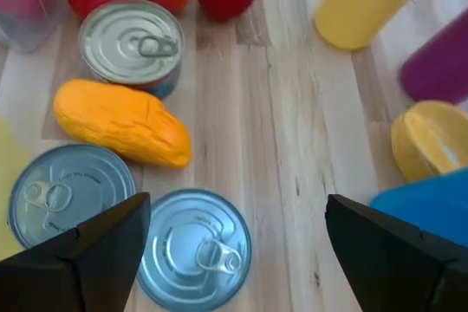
TCP aim correction toward the silver can at <193, 250> - Left by 2.3 cm, down by 7.6 cm
measured depth of the silver can at <193, 250> - 19.9 cm
